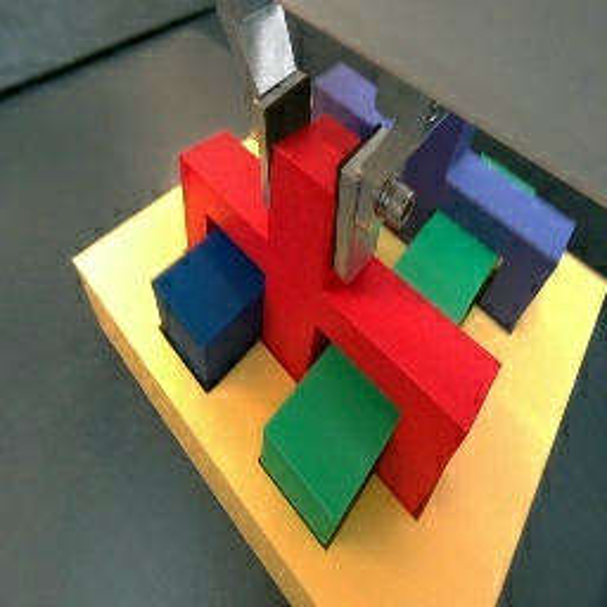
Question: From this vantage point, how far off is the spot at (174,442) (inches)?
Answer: 8.5 inches.

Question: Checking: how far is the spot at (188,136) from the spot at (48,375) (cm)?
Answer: 20.0 centimeters.

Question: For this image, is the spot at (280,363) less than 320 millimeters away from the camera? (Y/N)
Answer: Y.

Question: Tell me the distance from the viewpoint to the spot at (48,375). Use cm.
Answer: 22.6 centimeters.

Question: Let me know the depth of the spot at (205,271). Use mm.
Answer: 171 millimeters.

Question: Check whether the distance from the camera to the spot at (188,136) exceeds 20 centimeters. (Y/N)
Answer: Y.

